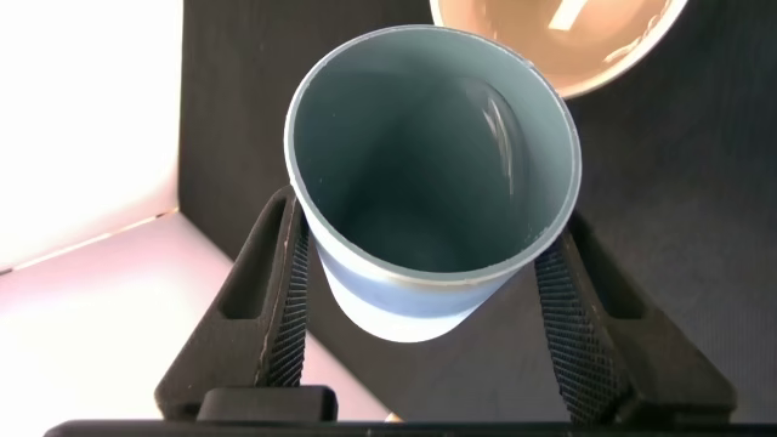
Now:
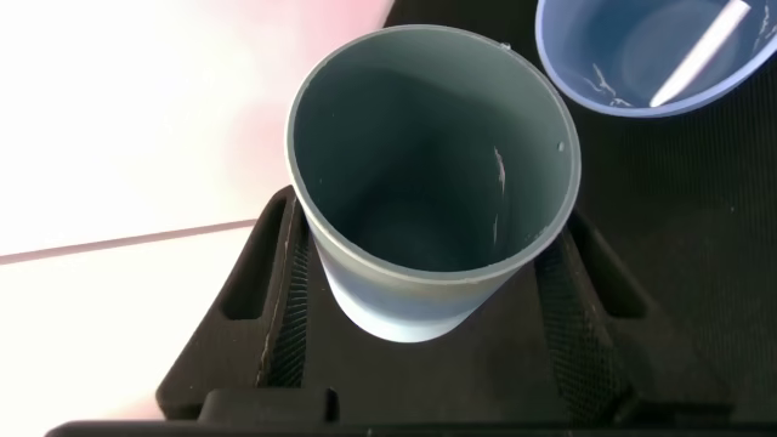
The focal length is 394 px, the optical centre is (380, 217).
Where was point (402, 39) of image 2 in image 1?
moved
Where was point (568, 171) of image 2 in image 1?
on the gripper
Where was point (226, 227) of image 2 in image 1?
out of view
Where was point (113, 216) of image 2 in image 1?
out of view
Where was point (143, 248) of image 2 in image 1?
out of view
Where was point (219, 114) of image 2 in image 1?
out of view
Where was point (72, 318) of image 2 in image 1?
out of view
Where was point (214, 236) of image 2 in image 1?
out of view
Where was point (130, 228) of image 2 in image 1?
out of view
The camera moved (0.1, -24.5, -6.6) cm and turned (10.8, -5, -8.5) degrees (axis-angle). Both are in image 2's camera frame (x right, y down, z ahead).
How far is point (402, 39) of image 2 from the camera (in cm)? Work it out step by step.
Same point in image 1: it moved, so can't triangulate
Depth: about 10.6 cm
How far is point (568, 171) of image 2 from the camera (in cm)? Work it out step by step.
Same point in image 1: it moves with the camera, so can't triangulate
Depth: about 9.0 cm
